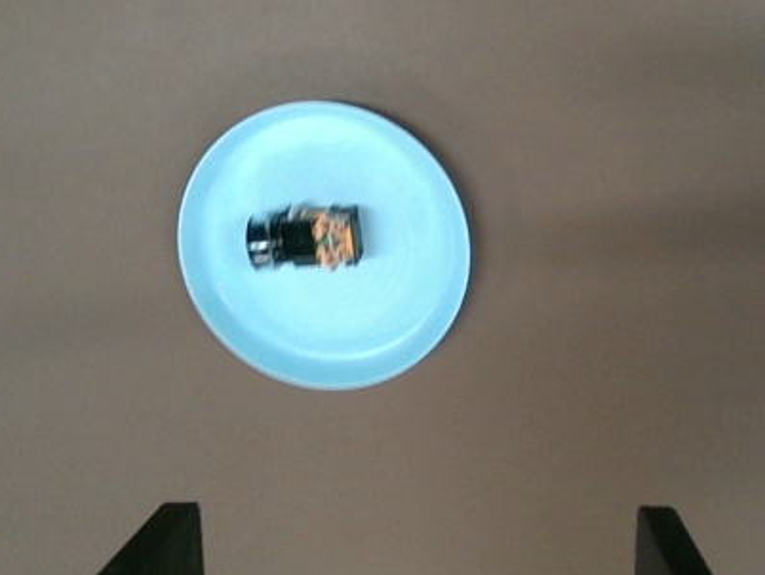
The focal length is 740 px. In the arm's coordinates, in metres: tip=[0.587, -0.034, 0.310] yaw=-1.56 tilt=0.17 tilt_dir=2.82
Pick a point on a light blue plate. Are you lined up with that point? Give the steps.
Light blue plate: pixel (326, 341)
Going straight down, the gripper lands at: (477, 241)
Gap right in the image ~ -0.103 m
Gap up in the image ~ -0.068 m
Image right, in the arm's axes = (cos(yaw), sin(yaw)) = (cos(-1.56), sin(-1.56)) = (0.011, -1.000)
Image up, in the arm's axes = (-sin(yaw), cos(yaw)) = (1.000, 0.011)
Move = gap right * image right + gap up * image up = -0.103 * (0.011, -1.000) + (-0.068) * (1.000, 0.011) = (-0.069, 0.102) m
Goal = tip + move = (0.587, -0.034) + (-0.069, 0.102) = (0.518, 0.068) m
Distance to move = sqrt((-0.069)**2 + 0.102**2) = 0.123 m
Lined up (within 0.02 m)? 0.123 >= 0.02, so no
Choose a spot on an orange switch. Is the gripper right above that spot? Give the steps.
Orange switch: pixel (305, 240)
Going straight down, the gripper lands at: (477, 241)
Gap right in the image ~ -0.103 m
Gap up in the image ~ 0.007 m
Image right, in the arm's axes = (cos(yaw), sin(yaw)) = (cos(-1.56), sin(-1.56)) = (0.011, -1.000)
Image up, in the arm's axes = (-sin(yaw), cos(yaw)) = (1.000, 0.011)
Move = gap right * image right + gap up * image up = -0.103 * (0.011, -1.000) + 0.007 * (1.000, 0.011) = (0.006, 0.103) m
Goal = tip + move = (0.587, -0.034) + (0.006, 0.103) = (0.593, 0.069) m
Distance to move = sqrt(0.006**2 + 0.103**2) = 0.103 m
Lined up (within 0.02 m)? 0.103 >= 0.02, so no
